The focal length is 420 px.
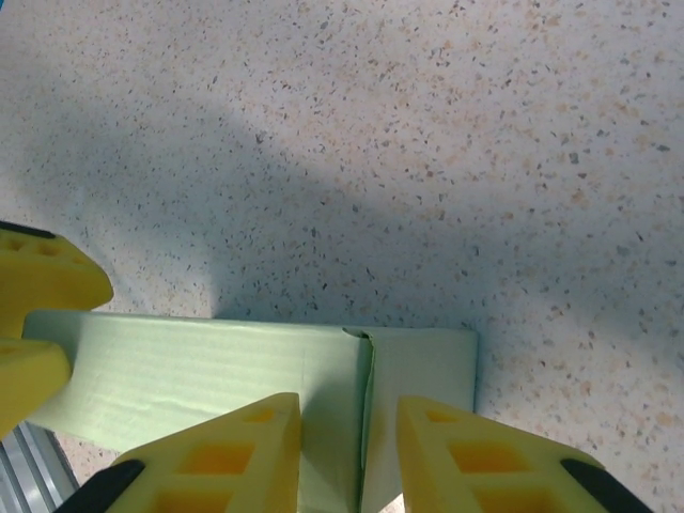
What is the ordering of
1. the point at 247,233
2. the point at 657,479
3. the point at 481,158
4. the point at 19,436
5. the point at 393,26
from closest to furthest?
the point at 657,479
the point at 481,158
the point at 393,26
the point at 247,233
the point at 19,436

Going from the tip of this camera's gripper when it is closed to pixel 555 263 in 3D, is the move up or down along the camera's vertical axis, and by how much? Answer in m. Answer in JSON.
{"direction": "up", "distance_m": 0.034}

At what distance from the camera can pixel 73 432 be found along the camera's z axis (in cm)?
13.5

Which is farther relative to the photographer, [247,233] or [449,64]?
[247,233]

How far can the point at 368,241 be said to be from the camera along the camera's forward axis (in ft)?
0.674

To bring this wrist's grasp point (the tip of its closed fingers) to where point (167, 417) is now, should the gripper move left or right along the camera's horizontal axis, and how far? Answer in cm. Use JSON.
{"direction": "left", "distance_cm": 5.0}

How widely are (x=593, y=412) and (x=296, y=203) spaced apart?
16.5 cm

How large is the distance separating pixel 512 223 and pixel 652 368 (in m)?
0.071

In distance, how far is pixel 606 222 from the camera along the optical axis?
156 mm

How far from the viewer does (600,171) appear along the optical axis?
0.159m

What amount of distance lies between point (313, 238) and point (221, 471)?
0.513 ft

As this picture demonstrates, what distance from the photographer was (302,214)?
0.227 metres

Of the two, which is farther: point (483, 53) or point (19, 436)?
point (19, 436)

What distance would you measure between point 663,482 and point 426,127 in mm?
163

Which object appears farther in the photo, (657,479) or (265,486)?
(657,479)

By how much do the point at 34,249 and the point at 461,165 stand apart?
0.190 metres

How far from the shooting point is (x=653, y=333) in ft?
0.477

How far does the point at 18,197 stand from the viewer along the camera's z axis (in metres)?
0.399

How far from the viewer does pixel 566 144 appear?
0.166 m

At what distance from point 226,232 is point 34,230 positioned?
0.096m

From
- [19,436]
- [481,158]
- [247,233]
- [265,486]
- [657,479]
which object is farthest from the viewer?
[19,436]

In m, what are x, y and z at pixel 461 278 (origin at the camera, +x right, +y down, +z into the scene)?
(0.051, 0.008, 0.181)

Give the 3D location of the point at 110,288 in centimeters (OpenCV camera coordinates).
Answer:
(-10.3, 1.2, 18.4)

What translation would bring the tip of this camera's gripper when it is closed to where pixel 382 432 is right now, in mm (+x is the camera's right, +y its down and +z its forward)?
(7, 4, 0)

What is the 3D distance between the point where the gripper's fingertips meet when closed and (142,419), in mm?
65

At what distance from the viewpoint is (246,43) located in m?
0.264

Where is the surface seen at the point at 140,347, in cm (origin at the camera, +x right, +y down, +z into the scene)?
(-6.1, 2.6, 12.4)
